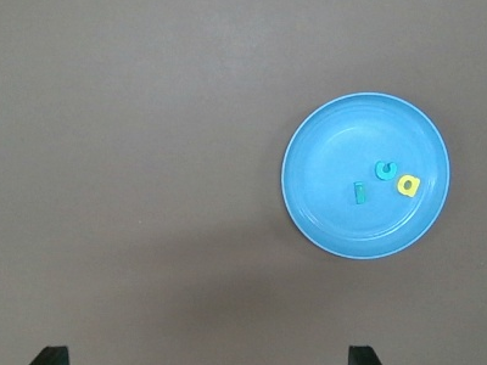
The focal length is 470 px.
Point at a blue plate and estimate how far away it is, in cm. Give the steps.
Position in the image: (367, 161)
Edges: (306, 235), (426, 115)
Apparent size = sqrt((426 - 306)**2 + (235 - 115)**2) = 170 px
Physical size ~ 19.7 cm
Distance from the camera = focal length * physical size / apparent size = 470 * 19.7 / 170 = 54.5 cm
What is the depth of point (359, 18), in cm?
55.3
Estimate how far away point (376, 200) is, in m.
0.575
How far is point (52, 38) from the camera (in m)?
0.558
